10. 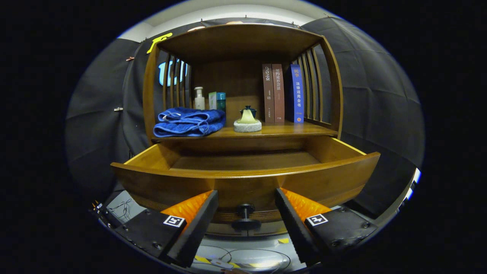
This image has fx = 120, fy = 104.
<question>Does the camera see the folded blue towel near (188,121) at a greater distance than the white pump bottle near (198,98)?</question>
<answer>No.</answer>
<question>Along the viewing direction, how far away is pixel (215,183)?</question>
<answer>Roughly 132 mm from the viewpoint.</answer>
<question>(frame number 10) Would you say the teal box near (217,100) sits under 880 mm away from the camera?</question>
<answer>Yes.</answer>
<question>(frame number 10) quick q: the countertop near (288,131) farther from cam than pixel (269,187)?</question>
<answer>Yes.</answer>
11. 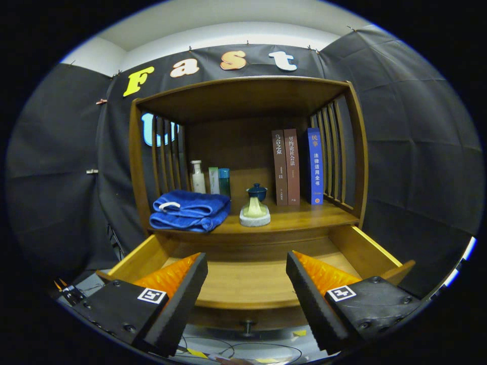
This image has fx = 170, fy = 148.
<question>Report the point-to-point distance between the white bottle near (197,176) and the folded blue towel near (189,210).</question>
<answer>Approximately 227 mm.</answer>
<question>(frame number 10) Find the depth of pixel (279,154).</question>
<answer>Approximately 431 mm.</answer>
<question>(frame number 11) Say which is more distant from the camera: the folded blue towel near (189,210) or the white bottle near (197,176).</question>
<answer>My answer is the white bottle.</answer>
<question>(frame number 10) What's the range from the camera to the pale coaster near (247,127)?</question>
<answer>298 mm, roughly.</answer>
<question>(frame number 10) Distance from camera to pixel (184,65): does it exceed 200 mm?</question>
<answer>Yes.</answer>
